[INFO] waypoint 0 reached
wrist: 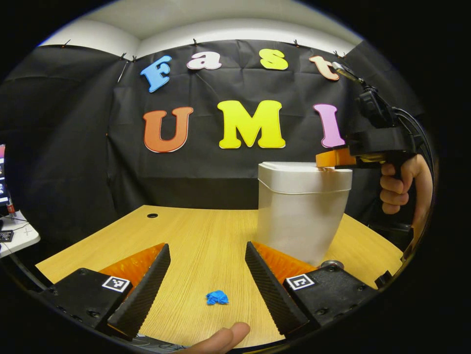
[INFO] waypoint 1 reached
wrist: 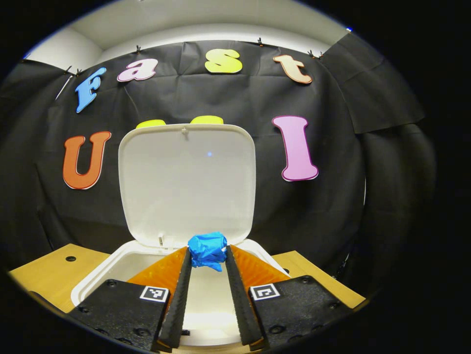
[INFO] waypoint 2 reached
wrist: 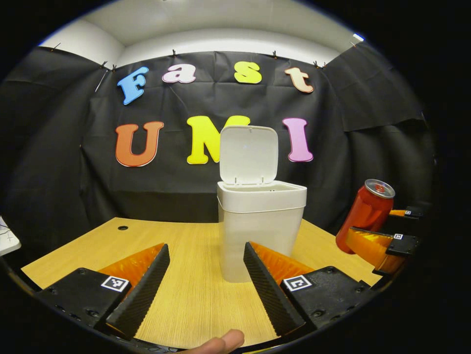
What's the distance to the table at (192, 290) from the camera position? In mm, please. 276 millimetres
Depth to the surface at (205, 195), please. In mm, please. 764 millimetres
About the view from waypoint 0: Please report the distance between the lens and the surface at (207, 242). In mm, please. 447 millimetres
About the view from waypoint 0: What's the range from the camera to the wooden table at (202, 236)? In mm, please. 487 millimetres
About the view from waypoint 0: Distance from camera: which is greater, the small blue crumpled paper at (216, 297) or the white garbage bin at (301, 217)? The white garbage bin
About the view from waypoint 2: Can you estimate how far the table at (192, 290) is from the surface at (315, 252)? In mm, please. 429 millimetres
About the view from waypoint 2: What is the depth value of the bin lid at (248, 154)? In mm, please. 468 millimetres
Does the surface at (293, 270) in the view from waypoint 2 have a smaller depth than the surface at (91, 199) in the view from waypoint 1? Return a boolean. True
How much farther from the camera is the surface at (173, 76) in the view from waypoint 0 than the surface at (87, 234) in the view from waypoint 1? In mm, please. 324 millimetres
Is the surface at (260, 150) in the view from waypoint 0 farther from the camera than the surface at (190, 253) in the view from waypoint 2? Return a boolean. True
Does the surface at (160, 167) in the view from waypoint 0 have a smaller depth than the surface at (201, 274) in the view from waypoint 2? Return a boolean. False
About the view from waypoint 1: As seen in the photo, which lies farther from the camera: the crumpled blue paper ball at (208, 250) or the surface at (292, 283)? The crumpled blue paper ball at (208, 250)
